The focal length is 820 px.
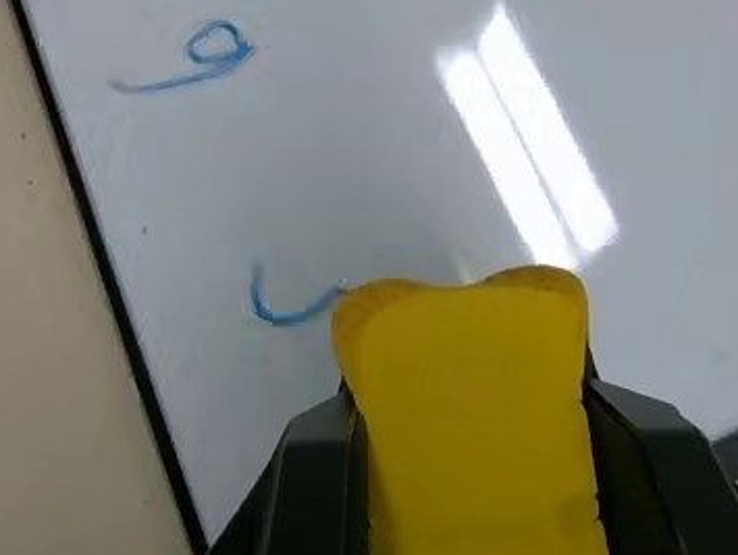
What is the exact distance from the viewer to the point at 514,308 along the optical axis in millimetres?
90

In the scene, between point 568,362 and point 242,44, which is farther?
point 242,44

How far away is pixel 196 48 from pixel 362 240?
0.223ft

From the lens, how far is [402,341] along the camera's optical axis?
89mm

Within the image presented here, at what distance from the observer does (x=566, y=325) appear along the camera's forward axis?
0.089m

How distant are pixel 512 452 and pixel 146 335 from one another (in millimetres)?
134

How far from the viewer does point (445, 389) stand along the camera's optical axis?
86 millimetres

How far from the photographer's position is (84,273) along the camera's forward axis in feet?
0.666

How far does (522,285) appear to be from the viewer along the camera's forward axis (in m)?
0.094

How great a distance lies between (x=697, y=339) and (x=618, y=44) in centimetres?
7.3

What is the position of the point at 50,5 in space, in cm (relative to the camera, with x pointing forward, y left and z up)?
(22.7, 8.5, 7.2)

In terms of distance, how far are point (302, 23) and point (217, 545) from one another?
0.168 metres

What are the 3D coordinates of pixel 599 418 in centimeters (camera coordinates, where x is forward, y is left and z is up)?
(8.5, -2.4, -1.5)

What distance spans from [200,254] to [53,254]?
0.117 feet

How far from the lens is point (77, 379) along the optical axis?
19.2 cm

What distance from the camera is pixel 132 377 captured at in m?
0.195

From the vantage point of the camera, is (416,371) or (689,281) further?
(689,281)

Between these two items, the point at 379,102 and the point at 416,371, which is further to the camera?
the point at 379,102

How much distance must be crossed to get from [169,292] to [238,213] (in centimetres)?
2.6

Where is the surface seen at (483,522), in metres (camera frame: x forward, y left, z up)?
(0.076, -0.011, -0.023)

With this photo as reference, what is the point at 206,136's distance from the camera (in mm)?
211
